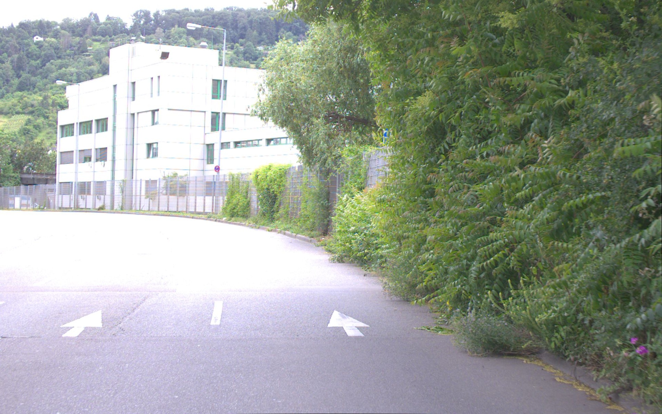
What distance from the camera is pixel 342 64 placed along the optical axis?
36.6m

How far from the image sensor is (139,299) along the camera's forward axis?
1785 cm

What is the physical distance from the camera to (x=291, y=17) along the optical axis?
16839mm

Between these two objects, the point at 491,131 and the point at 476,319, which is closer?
the point at 491,131

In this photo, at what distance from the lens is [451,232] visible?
45.4 ft

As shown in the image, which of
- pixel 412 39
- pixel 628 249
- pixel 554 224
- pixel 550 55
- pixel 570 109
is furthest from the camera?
pixel 412 39

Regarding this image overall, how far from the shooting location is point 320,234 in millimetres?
42381

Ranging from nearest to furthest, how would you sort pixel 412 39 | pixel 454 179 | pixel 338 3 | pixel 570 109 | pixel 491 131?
pixel 570 109, pixel 491 131, pixel 454 179, pixel 412 39, pixel 338 3

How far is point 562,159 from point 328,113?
27.0m

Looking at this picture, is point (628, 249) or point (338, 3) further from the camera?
point (338, 3)

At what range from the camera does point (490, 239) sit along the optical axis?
1177 centimetres

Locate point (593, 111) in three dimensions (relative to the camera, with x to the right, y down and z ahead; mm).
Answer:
(2071, -710, 9248)

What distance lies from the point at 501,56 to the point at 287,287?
8.88 metres

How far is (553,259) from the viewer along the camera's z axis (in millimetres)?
9843

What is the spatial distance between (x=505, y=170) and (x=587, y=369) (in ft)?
6.61

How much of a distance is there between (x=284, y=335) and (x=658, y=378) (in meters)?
6.26

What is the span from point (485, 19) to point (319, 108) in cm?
2540

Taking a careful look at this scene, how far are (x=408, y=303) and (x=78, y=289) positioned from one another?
5771 millimetres

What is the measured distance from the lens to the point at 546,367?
1082 centimetres

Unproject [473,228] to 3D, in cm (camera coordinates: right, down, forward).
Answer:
(159, 29, 1306)

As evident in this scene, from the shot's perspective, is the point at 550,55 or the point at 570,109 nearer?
the point at 570,109

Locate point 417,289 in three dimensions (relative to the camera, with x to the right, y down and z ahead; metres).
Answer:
(1.25, 1.23, 16.78)

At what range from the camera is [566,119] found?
10589 millimetres
